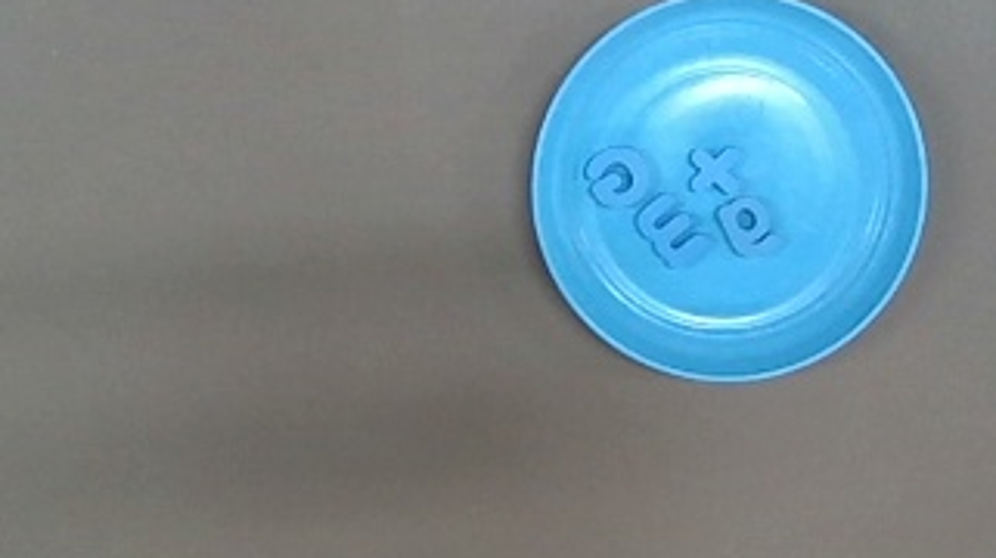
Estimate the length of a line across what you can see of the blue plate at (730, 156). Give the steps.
Actual size ≈ 19.7 cm
Opposite edges: (532, 186), (926, 186)
Size in the image = 926 − 532 = 394 px
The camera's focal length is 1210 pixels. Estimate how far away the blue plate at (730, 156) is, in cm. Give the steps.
Depth = focal length × actual size / size in the image = 1210 × 19.7 / 394 = 60.5 cm
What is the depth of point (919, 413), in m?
0.640
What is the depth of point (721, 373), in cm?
61.8
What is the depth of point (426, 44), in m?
0.616
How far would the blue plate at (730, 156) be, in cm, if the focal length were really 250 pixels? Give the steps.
Depth = focal length × actual size / size in the image = 250 × 19.7 / 394 = 12.5 cm
